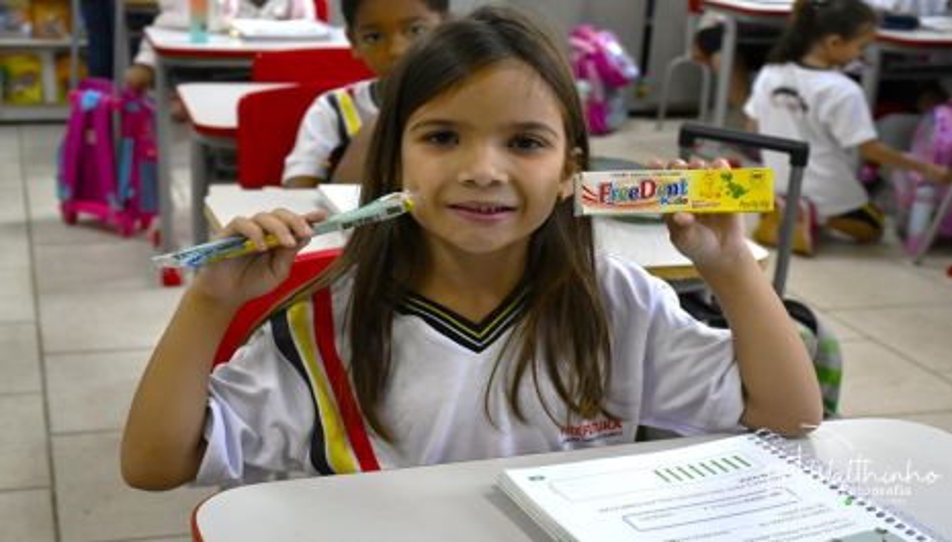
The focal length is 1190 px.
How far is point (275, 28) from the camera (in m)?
3.590
